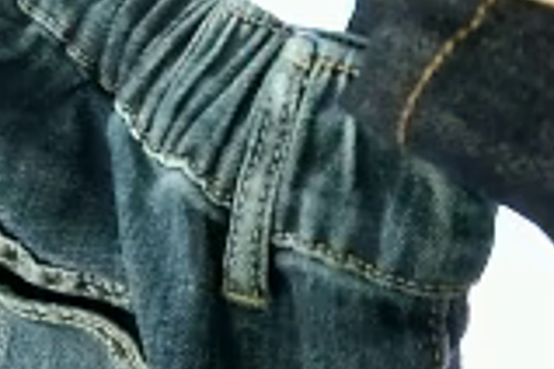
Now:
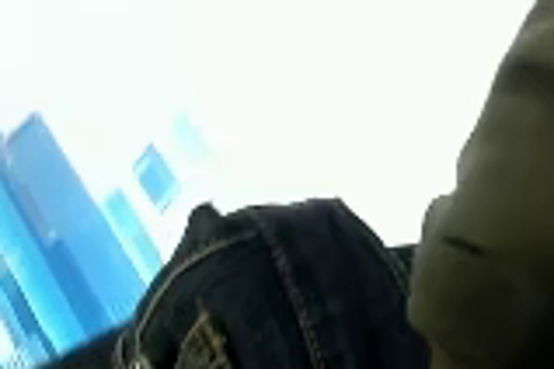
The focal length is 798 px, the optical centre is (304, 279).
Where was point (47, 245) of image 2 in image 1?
out of view
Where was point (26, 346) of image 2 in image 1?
out of view
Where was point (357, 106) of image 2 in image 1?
out of view
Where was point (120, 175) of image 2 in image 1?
out of view
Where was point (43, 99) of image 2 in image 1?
out of view
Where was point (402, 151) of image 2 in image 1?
out of view
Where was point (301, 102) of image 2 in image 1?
out of view
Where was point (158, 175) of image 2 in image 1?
out of view
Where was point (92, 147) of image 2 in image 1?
out of view
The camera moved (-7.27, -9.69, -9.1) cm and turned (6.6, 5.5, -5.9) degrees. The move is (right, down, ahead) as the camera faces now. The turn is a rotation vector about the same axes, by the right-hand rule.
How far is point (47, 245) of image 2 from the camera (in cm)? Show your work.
Match in image 1: out of view, so can't triangulate
Depth by eye ≈ 43.5 cm
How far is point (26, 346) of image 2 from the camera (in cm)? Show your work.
Match in image 1: out of view, so can't triangulate
Depth by eye ≈ 43.5 cm
